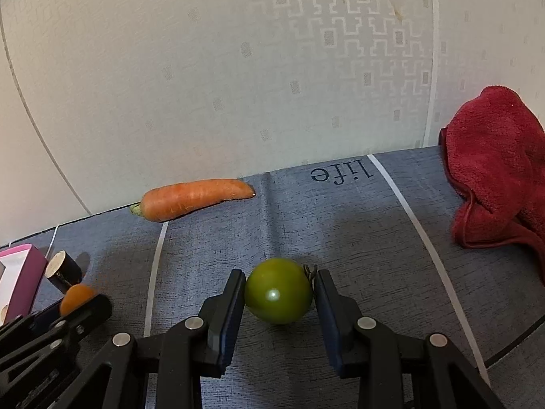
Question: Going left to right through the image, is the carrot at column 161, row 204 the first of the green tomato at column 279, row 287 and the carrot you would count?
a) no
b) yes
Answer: b

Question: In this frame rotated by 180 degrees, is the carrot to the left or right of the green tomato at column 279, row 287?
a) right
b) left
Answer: a

